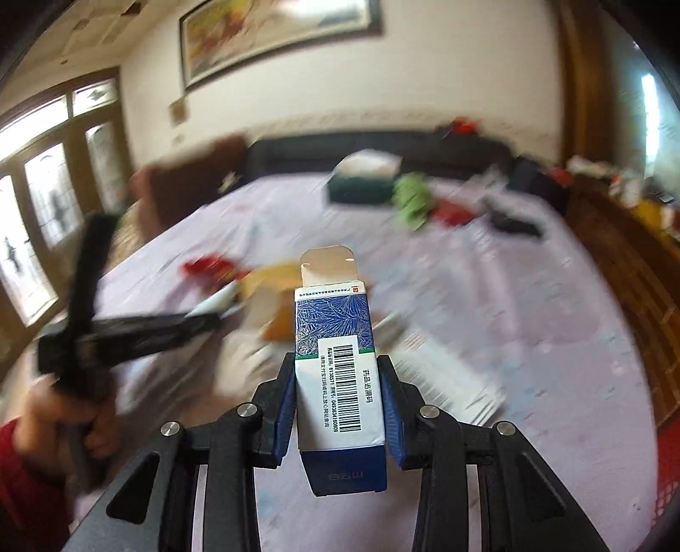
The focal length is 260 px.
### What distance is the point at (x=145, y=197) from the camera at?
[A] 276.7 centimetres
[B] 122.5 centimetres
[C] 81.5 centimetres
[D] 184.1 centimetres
B

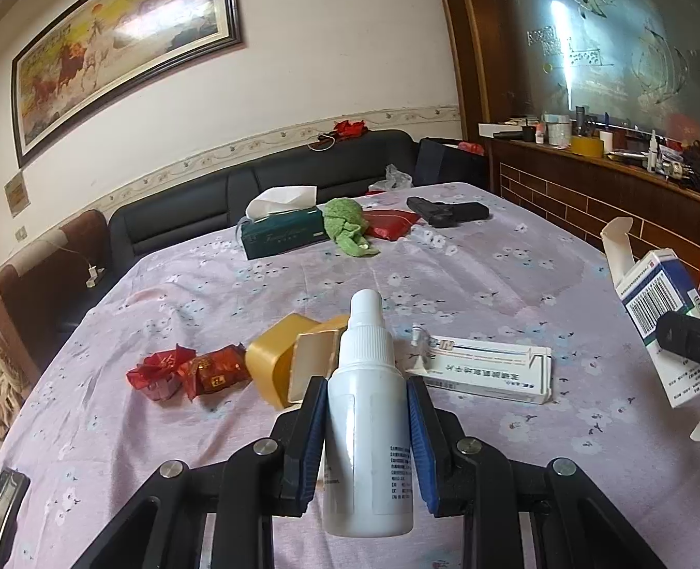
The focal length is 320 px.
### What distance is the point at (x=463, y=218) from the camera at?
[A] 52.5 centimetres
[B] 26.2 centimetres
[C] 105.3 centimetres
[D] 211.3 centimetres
A

